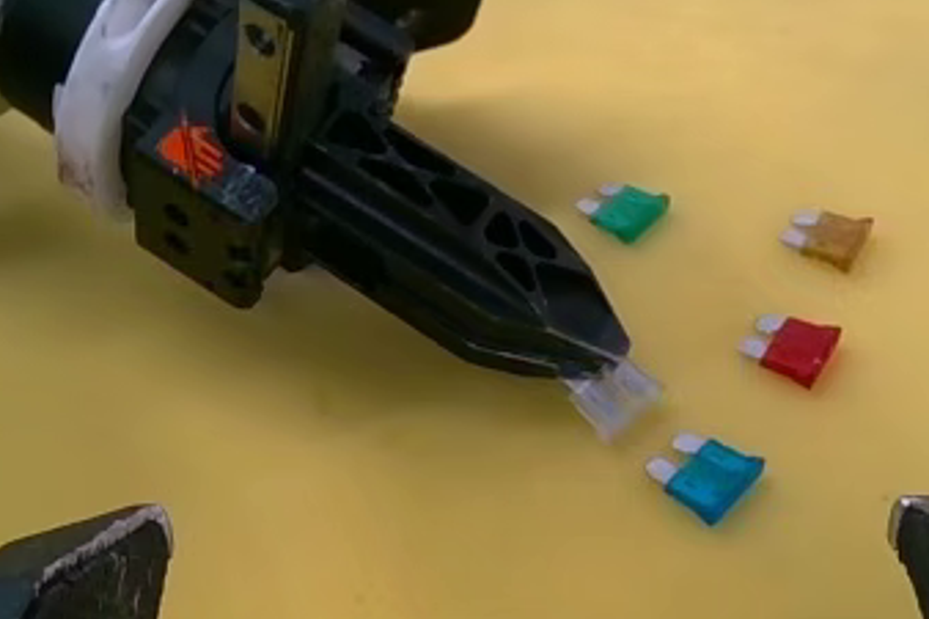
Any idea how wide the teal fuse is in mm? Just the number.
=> 19
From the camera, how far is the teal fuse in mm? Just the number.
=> 227
